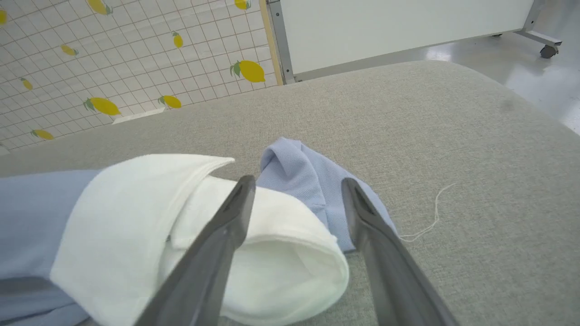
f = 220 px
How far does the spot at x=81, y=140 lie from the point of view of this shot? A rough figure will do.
35 centimeters
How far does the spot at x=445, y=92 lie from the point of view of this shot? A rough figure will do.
29 centimeters
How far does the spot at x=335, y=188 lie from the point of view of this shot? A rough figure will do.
17 centimeters
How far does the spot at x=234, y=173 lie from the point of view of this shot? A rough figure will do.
23 centimeters
